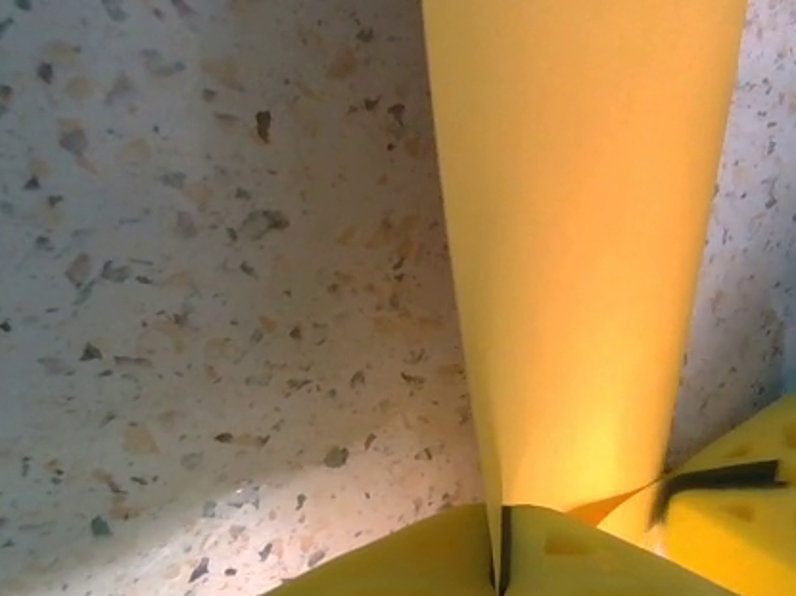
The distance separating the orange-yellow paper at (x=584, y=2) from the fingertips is 7.5 centimetres.
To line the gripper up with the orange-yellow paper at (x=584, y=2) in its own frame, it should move 1.1 centimetres right and 5.9 centimetres up.
